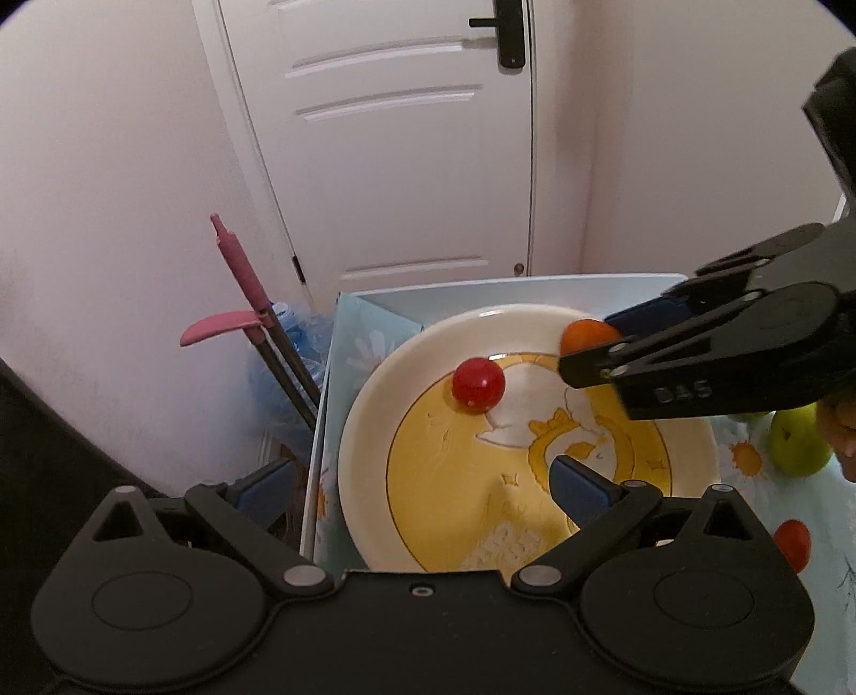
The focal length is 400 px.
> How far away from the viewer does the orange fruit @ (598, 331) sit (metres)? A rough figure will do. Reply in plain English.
From the viewpoint of this photo, the orange fruit @ (598, 331) is 0.20 metres away.
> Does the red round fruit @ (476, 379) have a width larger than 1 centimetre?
yep
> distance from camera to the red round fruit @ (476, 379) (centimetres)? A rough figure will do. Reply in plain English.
The depth of the red round fruit @ (476, 379) is 22 centimetres.
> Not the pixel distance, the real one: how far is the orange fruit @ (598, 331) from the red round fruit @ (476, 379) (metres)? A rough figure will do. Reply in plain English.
The distance of the orange fruit @ (598, 331) from the red round fruit @ (476, 379) is about 0.07 metres.
